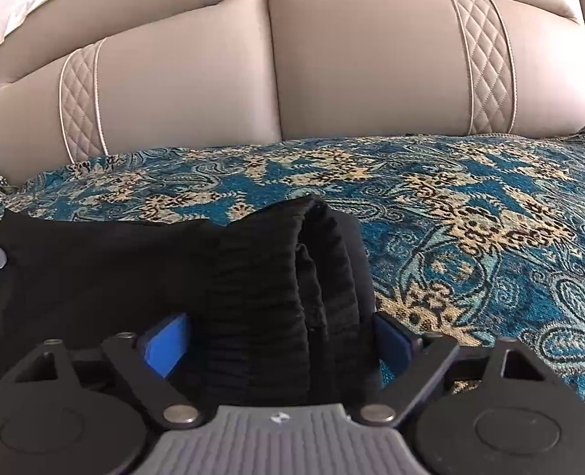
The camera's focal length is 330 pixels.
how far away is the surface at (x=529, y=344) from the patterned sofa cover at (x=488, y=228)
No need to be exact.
roughly 4 inches
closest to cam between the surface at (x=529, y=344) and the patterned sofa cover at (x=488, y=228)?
That's the surface at (x=529, y=344).
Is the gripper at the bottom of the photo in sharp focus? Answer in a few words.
No, it's somewhat blurry.
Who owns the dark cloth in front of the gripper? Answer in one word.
Unknown
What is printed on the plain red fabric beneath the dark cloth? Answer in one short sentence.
The fabric beneath the dark cloth is not plain red; it is blue with a cream floral and paisley pattern.
